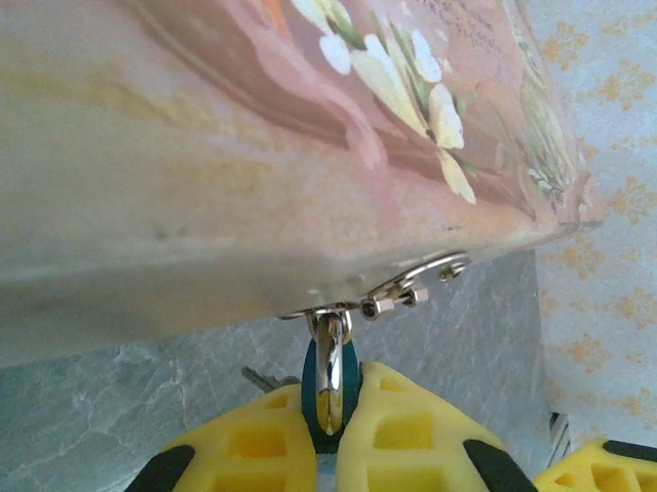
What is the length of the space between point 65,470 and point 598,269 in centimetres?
62.3

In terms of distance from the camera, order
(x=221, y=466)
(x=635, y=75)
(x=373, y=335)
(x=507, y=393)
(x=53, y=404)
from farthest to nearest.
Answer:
(x=635, y=75) → (x=507, y=393) → (x=373, y=335) → (x=53, y=404) → (x=221, y=466)

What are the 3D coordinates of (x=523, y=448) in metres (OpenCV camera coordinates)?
(0.230, 0.232, 0.460)

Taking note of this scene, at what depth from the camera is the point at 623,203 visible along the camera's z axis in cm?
51.5

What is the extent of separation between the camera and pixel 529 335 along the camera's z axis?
0.488 m

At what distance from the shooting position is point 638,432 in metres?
0.555

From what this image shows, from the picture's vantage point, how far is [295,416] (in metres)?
0.075

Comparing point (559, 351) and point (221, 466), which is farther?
point (559, 351)

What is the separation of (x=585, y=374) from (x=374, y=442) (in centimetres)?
65.8

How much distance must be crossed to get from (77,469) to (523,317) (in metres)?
0.465

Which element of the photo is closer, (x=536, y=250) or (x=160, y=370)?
(x=160, y=370)

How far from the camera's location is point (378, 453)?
6.0 cm

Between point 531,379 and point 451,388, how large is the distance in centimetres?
22.3

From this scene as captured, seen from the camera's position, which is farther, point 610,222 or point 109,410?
point 610,222

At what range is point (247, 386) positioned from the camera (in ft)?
0.601

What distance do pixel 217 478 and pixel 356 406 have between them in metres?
0.028

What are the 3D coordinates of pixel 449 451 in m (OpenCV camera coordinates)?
(0.019, 0.031, 0.061)

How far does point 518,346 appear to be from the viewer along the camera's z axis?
45.8 centimetres

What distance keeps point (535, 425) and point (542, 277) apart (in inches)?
8.35

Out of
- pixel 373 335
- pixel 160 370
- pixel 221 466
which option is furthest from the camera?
pixel 373 335

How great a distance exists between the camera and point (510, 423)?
43.4cm

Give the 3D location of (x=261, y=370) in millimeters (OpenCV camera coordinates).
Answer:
(-29, 58, 190)

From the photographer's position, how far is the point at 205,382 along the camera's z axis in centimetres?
16.8
